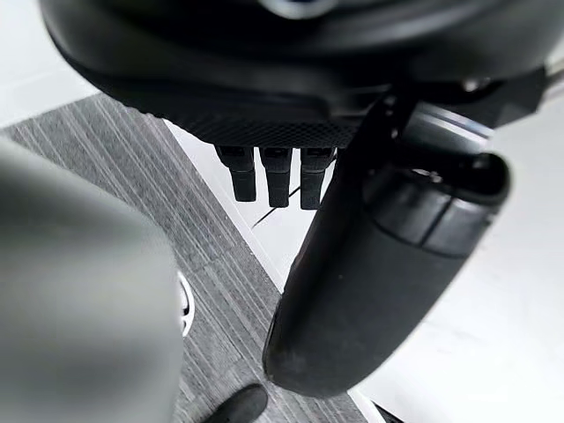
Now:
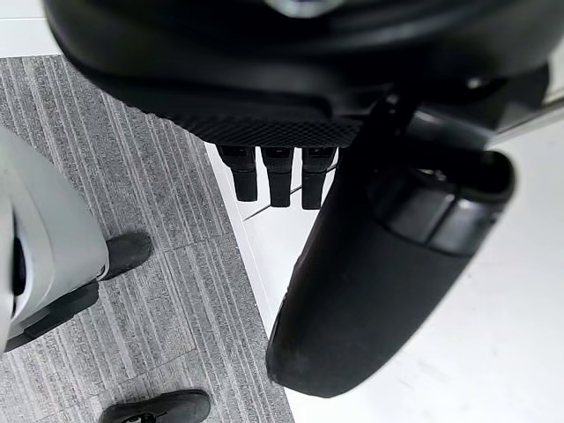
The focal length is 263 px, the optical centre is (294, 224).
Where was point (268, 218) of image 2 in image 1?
[274, 221]
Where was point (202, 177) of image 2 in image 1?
[199, 196]
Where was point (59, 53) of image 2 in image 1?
[27, 117]
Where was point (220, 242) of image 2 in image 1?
[235, 253]
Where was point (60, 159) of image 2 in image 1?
hidden
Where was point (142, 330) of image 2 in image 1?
[188, 354]
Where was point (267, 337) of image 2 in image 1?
hidden
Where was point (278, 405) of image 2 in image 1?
hidden
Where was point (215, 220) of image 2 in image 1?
[224, 234]
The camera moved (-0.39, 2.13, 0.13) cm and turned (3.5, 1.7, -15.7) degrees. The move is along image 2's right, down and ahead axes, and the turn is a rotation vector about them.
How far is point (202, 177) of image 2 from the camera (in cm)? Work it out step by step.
Match in image 1: (199, 196)
Lens distortion: small
Corrected for the turn = (199, 196) rotated by (-3.5, -1.7, 15.7) degrees = (200, 186)
Disparity in y = 186 − 177 = 9 px, too small to triangulate
Depth by eye ≈ 60.7 cm
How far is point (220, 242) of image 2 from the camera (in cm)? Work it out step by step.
Match in image 1: (235, 253)
Lens distortion: small
Corrected for the turn = (235, 253) rotated by (-3.5, -1.7, 15.7) degrees = (218, 251)
Disparity in y = 251 − 242 = 9 px, too small to triangulate
Depth by eye ≈ 60.7 cm
